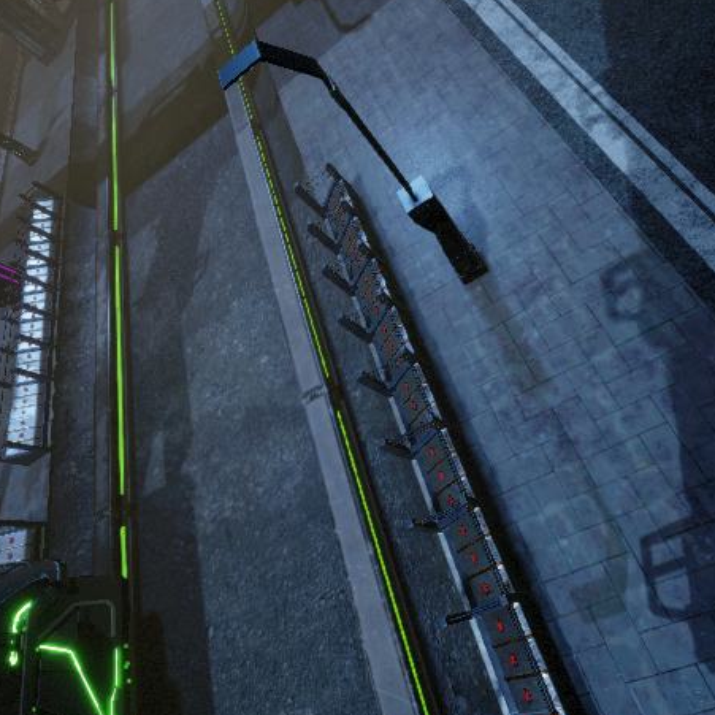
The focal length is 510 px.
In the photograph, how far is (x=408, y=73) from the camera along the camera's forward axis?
11.8 metres

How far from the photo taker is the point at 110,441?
45.2ft

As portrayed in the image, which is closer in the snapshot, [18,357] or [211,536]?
[211,536]

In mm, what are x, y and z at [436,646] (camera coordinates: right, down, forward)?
(1271, 4627, 8805)

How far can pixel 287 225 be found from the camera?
13651 mm

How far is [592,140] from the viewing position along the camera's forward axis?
892cm

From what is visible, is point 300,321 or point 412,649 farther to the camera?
point 300,321

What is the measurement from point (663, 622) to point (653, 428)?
7.69ft

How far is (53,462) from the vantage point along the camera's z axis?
14271 millimetres

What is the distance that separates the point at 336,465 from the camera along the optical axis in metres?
10.0

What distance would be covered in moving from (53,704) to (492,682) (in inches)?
296

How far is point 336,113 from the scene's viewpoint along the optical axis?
12.7 meters

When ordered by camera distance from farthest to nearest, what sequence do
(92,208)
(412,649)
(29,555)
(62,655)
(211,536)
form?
(92,208)
(29,555)
(211,536)
(62,655)
(412,649)

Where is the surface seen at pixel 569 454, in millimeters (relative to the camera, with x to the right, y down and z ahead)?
(3093, 1367, 7678)

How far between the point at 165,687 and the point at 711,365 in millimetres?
11976

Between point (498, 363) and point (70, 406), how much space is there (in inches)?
510

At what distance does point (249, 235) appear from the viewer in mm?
14681

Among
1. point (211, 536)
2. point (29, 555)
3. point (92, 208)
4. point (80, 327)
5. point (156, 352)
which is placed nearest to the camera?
point (211, 536)

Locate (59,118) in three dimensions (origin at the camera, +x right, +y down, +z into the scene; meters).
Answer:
(-14.32, -11.52, 22.94)

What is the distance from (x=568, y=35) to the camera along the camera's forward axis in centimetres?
984

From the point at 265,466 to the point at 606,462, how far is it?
283 inches

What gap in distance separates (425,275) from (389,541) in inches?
198

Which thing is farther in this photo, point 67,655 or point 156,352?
point 156,352
